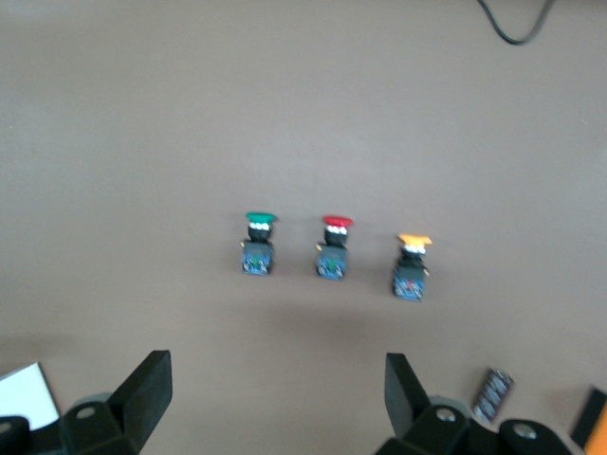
Q: is the camera less than 87 centimetres away from the surface at <248, 87>
A. No
B. Yes
A: B. Yes
Q: Tell me the distance from the viewpoint to the surface at <376, 137>.
A. 94 centimetres
B. 48 centimetres
A: B. 48 centimetres
Q: Give the depth of the surface at <347, 195> relative to the camera.
A. 48 centimetres
B. 100 centimetres
A: A. 48 centimetres
Q: Looking at this photo, what's the depth of the surface at <527, 27>?
A. 84 centimetres
B. 25 centimetres
C. 46 centimetres
D. 156 centimetres
A: C. 46 centimetres
Q: Please compute the straight-line distance between the surface at <347, 195> and the surface at <248, 87>.
A. 19 centimetres
B. 42 centimetres
A: A. 19 centimetres
Q: What's the camera's distance to the surface at <231, 88>?
A. 89 centimetres
B. 165 centimetres
C. 49 centimetres
D. 26 centimetres
A: C. 49 centimetres
